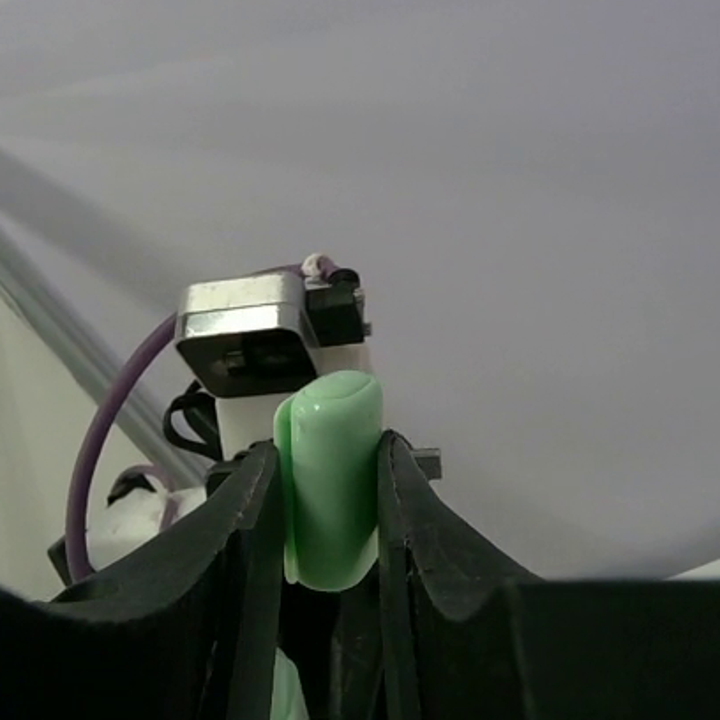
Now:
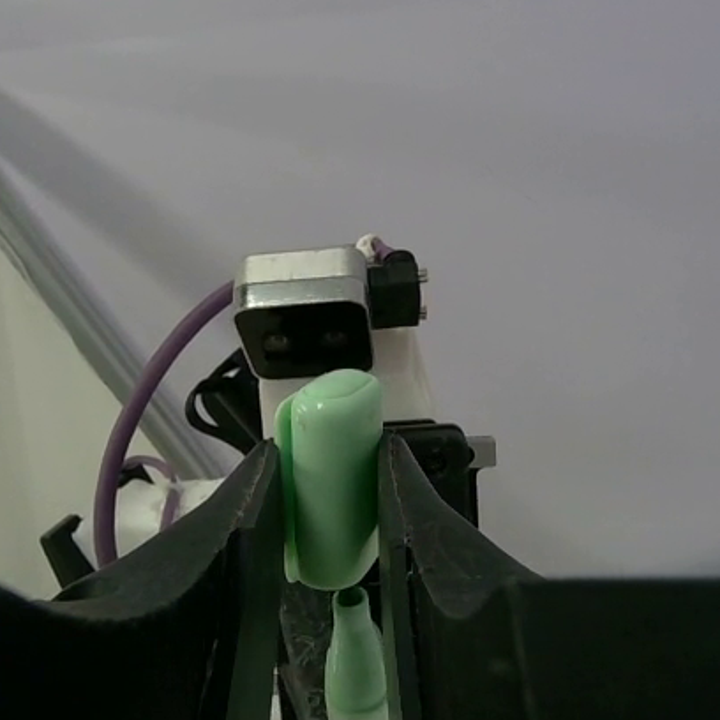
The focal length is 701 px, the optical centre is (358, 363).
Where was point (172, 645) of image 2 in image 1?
on the gripper
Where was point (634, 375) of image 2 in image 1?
[610, 357]
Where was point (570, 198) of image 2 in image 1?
[530, 193]
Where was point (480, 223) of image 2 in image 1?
[447, 224]
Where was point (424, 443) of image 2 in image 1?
moved
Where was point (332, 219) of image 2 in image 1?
[306, 234]
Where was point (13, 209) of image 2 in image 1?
[2, 251]
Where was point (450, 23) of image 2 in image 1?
[399, 37]
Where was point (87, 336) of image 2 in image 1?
[83, 367]
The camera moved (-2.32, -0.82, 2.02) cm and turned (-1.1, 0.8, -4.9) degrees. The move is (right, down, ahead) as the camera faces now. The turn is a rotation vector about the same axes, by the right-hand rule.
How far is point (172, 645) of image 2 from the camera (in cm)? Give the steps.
Same point in image 1: it moves with the camera, so can't triangulate
Depth ≈ 6.0 cm
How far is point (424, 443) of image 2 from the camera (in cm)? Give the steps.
Same point in image 1: it moved, so can't triangulate
Depth ≈ 21.4 cm
